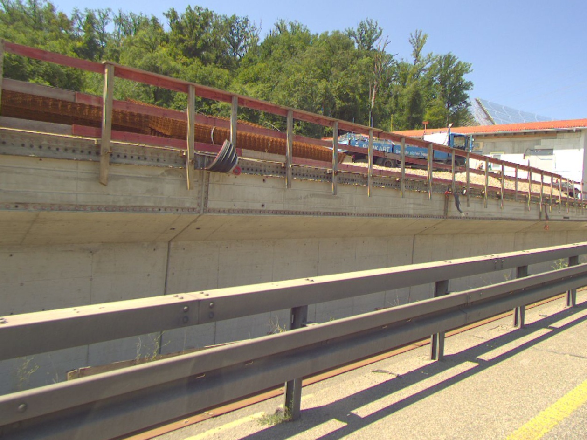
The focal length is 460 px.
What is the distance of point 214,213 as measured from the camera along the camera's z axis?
937 centimetres

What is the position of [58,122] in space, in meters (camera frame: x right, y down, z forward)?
(-4.04, -1.61, 7.76)

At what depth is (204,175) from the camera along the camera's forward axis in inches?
360

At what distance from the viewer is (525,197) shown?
70.5 ft

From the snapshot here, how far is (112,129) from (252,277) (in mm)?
5320

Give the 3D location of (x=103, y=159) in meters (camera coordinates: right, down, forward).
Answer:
(-3.13, -0.96, 7.48)

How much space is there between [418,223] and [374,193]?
3.25 meters

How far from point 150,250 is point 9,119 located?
3.84 meters

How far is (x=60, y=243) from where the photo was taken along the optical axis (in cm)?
837

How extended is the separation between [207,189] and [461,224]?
12.1 meters

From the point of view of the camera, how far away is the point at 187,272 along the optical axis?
405 inches

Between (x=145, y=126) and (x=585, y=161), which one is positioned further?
(x=585, y=161)

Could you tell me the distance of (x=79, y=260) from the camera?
8639 mm

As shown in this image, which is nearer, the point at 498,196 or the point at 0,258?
the point at 0,258

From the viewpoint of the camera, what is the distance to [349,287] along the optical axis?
1441cm

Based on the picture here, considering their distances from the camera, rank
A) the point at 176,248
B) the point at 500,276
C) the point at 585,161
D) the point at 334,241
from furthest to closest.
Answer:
1. the point at 585,161
2. the point at 500,276
3. the point at 334,241
4. the point at 176,248

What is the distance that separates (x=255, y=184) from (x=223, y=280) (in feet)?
8.08

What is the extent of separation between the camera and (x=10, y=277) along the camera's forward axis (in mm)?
7844

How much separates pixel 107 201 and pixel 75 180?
24.1 inches

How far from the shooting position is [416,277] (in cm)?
1712

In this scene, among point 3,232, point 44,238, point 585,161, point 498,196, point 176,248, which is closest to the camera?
point 3,232

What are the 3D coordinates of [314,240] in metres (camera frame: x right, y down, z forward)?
(0.57, 0.57, 13.16)

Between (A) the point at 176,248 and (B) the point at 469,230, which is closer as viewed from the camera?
(A) the point at 176,248
